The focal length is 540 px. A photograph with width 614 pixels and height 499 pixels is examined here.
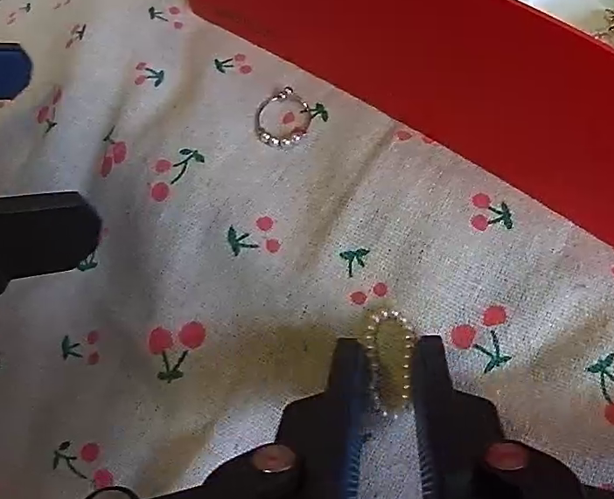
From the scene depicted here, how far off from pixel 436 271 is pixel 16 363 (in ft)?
0.384

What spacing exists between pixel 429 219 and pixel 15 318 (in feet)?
0.391

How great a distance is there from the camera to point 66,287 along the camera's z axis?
142mm

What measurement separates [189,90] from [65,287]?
70mm

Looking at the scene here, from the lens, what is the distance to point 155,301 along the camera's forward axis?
0.441 ft

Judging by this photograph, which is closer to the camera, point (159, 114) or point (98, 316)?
point (98, 316)

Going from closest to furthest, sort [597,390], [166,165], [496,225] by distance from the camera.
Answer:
[597,390]
[496,225]
[166,165]

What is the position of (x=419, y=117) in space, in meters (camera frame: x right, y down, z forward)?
(0.028, -0.034, 0.133)

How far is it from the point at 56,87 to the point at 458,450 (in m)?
0.166

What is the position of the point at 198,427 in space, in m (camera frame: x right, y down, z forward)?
(-0.026, 0.041, 0.119)

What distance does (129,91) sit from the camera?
162 millimetres

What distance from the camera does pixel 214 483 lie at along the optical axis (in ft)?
0.251

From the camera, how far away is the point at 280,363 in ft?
0.400

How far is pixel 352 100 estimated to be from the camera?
147 mm

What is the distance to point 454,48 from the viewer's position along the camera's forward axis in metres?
0.103

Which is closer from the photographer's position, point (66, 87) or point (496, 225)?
point (496, 225)

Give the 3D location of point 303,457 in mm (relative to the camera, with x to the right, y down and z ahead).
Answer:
(-1, 33, 82)

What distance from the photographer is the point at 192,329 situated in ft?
0.424

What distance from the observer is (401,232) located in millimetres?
128

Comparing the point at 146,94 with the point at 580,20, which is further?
the point at 146,94

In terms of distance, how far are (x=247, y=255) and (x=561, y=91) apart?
8.2cm

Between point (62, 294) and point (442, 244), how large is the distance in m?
0.104

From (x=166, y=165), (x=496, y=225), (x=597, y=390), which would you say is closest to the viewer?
(x=597, y=390)
